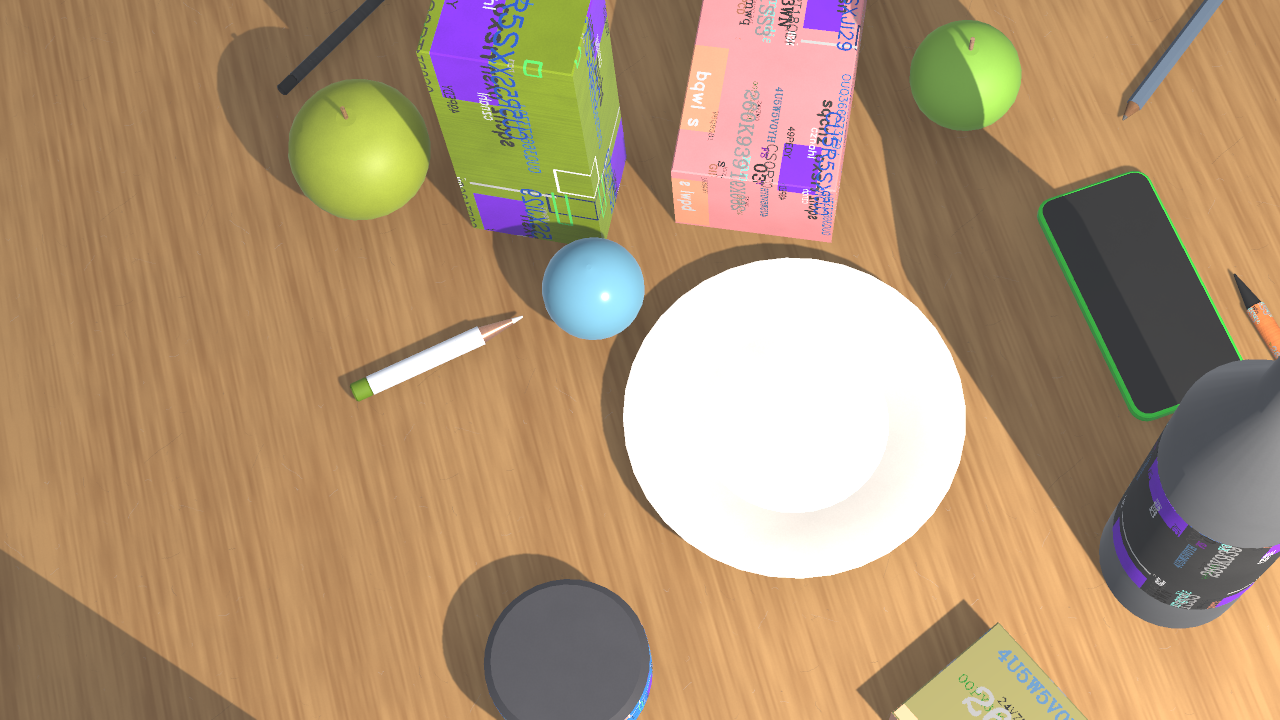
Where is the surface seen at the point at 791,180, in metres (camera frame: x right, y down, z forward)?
(0.082, -0.097, 0.981)

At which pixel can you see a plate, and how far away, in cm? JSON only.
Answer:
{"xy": [794, 418], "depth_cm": 99.4}

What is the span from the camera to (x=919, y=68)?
1.026 m

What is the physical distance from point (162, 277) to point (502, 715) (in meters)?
0.338

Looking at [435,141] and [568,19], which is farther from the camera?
[435,141]

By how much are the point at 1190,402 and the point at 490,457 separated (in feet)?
1.273

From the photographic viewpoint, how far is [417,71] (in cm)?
109.5

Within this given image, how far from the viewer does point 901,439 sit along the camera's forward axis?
98.2cm

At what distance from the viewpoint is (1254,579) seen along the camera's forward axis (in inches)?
34.33

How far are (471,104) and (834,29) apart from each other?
226 millimetres

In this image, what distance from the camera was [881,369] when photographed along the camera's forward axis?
999mm

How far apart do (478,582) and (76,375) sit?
0.266m

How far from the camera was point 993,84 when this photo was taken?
1.011 m

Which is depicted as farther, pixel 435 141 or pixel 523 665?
pixel 435 141

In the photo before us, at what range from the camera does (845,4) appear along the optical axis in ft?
3.347

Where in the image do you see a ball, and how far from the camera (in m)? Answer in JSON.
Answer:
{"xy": [593, 288], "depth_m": 0.975}

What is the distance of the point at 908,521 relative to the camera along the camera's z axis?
3.132ft

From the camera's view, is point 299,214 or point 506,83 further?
point 299,214

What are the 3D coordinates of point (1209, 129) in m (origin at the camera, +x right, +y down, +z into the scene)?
(0.330, -0.133, 1.049)
